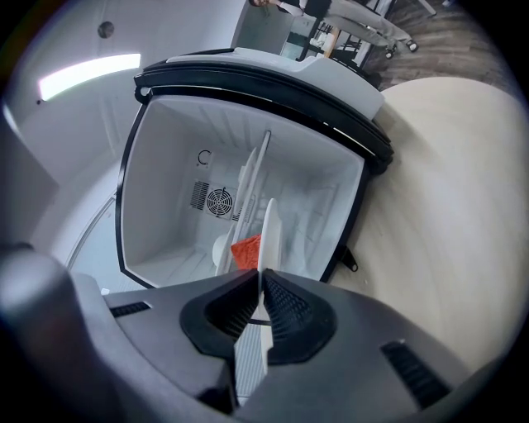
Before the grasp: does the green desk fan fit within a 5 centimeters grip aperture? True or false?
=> I can't tell, because I don't see any green desk fan.
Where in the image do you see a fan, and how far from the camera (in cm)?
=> column 219, row 201, 37.2 centimeters
